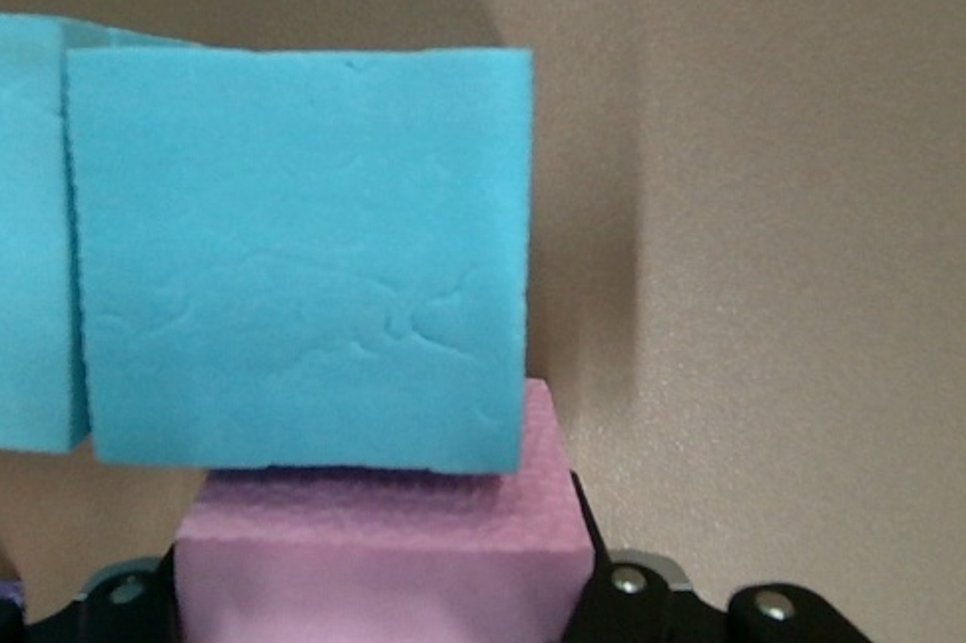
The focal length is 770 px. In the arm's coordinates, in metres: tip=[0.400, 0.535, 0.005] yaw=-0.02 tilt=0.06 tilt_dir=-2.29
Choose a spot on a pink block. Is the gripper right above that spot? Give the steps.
Pink block: at (335, 582)
Going straight down, the gripper lands at: (397, 502)
Gap right in the image ≈ -0.003 m
Gap up in the image ≈ 0.017 m, after correcting for the viewing angle (in raw pixels, the point is below the landing spot)
Image right, in the arm's axes = (cos(yaw), sin(yaw)) = (cos(-0.02), sin(-0.02)) = (1.000, -0.020)
Image up, in the arm's axes = (-sin(yaw), cos(yaw)) = (0.020, 1.000)
Move = gap right · image right + gap up · image up = -0.003 · (1.000, -0.020) + 0.017 · (0.020, 1.000) = (-0.003, 0.017) m
Goal = tip + move = (0.400, 0.535) + (-0.003, 0.017) = (0.397, 0.552) m
Length of the move = √((-0.003)² + 0.017²) = 0.017 m
Lined up (within 0.02 m)? 0.017 < 0.02, so yes
